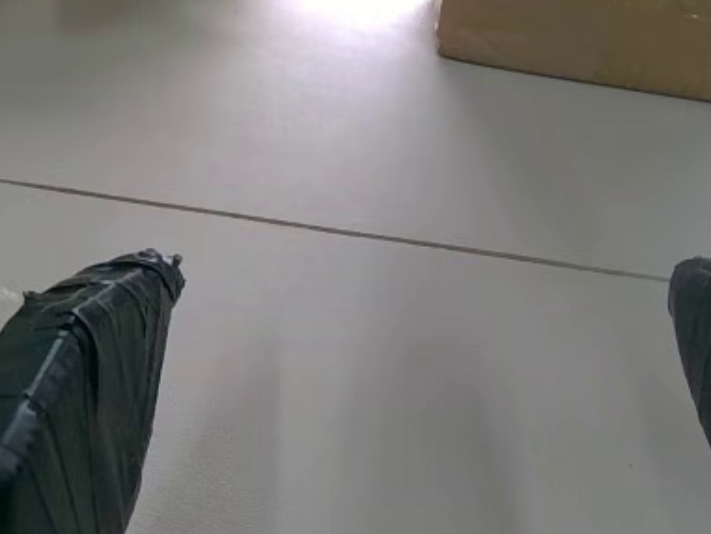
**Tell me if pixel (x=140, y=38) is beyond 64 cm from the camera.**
no

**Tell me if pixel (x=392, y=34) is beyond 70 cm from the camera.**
no

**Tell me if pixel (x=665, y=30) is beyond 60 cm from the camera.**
no

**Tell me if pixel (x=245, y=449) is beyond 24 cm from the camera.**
no

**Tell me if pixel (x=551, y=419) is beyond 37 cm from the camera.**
no

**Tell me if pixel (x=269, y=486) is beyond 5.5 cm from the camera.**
yes

